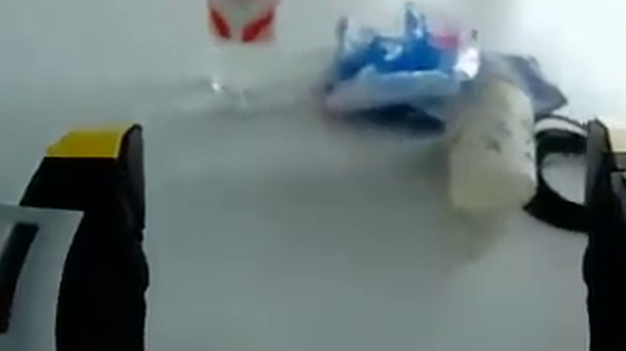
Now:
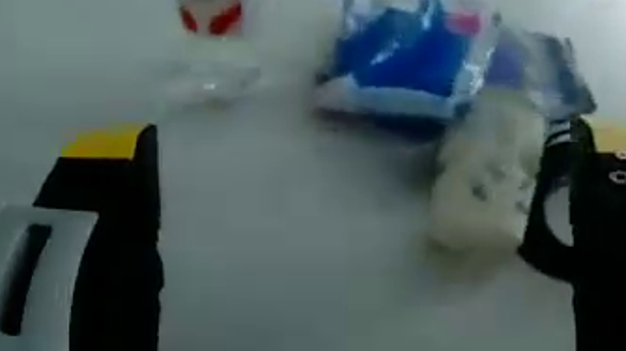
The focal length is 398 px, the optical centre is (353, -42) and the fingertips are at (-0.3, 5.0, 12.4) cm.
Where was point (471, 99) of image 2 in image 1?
[472, 79]
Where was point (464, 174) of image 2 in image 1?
[477, 136]
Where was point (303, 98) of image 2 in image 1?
[312, 107]
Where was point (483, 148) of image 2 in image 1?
[489, 114]
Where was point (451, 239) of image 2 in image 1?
[468, 200]
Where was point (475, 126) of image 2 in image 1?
[480, 97]
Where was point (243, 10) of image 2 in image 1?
[273, 19]
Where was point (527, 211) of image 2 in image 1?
[533, 163]
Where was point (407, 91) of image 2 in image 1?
[421, 73]
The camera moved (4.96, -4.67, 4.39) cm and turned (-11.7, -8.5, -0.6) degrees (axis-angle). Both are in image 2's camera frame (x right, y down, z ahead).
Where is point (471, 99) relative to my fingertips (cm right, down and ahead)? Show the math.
Match in image 1: (472, 79)
Lens distortion: significant, but it mostly cancels in the depth
With the camera's turn undone = (472, 79) rotated by (11.7, 8.5, 0.6) degrees = (533, 0)
Disparity in y = 0 - 99 = -99 px
Pixels from centre = 0 - (-42) = 42 px
Depth = (focal length * move down - pixels from centre * move ahead) / disparity = (398 * (-4.67) - 42 * 4.39) / (-99) = (-1858.66 - 184.38) / (-99) = -2043.04 / (-99) = 20.6 cm
Right of the camera ≈ 6.6 cm
Down from the camera ≈ 7.9 cm
From the fingertips = (right, down, depth) - fingertips = (6.6, 7.9, 20.6) - (-0.3, 5.0, 12.4) = (6.9, 2.9, 8.2) cm
If I closed now, would that point be between the fingertips? no
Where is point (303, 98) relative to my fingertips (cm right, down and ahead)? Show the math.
Match in image 1: (312, 107)
Lens distortion: small
With the camera's turn undone = (312, 107) rotated by (11.7, 8.5, 0.6) degrees = (371, 19)
Disparity in y = 19 - 98 = -79 px
Pixels from centre = 19 - (-42) = 61 px
Depth = (focal length * move down - pixels from centre * move ahead) / disparity = (398 * (-4.67) - 61 * 4.39) / (-79) = (-1858.66 - 267.79) / (-79) = -2126.45 / (-79) = 26.9 cm
Right of the camera ≈ -3.5 cm
Down from the camera ≈ 10.0 cm
From the fingertips = (right, down, depth) - fingertips = (-3.5, 10.0, 26.9) - (-0.3, 5.0, 12.4) = (-3.2, 5.0, 14.5) cm
If I closed now, would that point be between the fingertips? no
